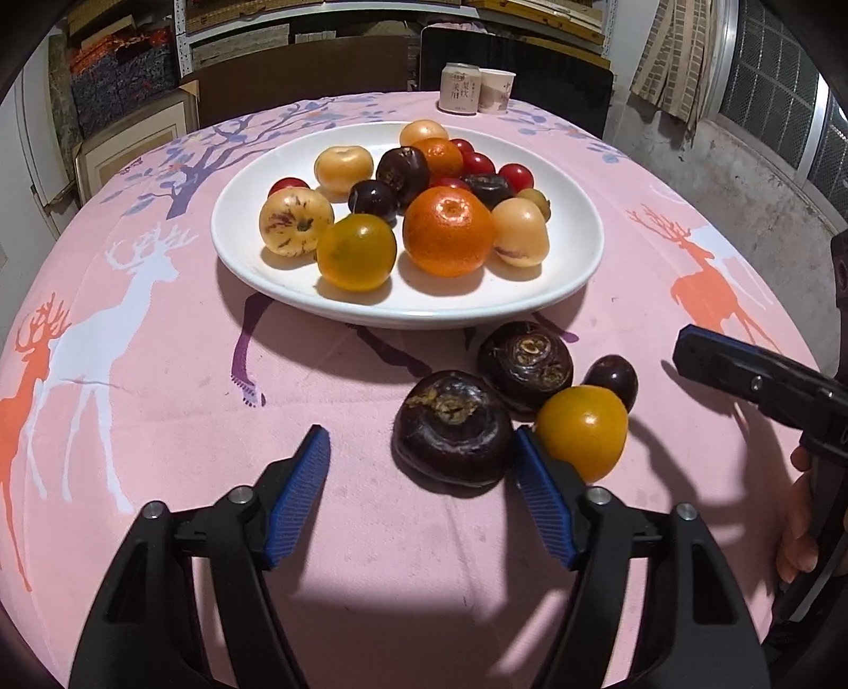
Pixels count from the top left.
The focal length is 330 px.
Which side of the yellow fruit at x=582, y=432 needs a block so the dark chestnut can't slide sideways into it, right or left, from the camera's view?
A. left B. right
A. left
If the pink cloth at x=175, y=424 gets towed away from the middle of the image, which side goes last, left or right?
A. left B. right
B. right
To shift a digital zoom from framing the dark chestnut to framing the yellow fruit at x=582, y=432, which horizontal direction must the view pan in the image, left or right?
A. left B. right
B. right
